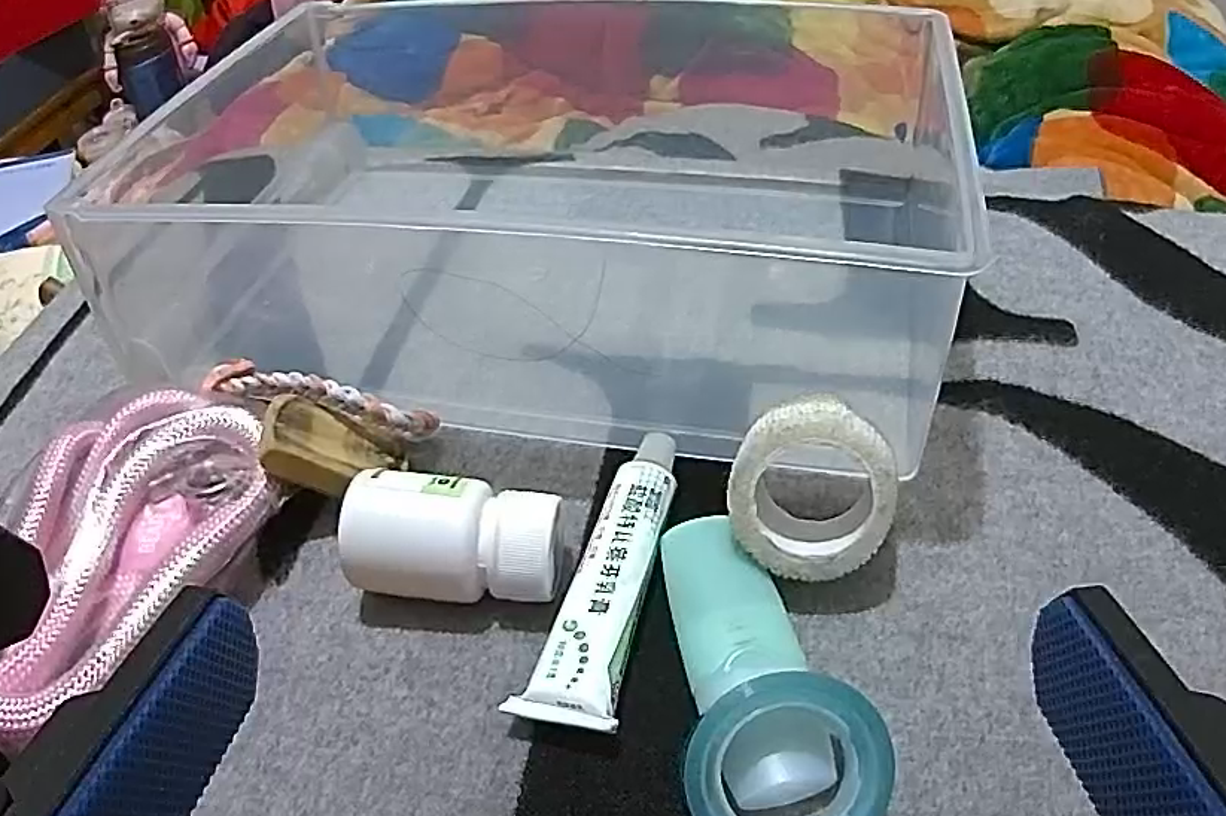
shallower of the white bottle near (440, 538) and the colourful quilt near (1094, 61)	The white bottle
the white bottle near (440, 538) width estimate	2.8 centimetres
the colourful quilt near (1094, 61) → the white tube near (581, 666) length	67.6 centimetres
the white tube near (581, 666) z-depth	18.3 centimetres
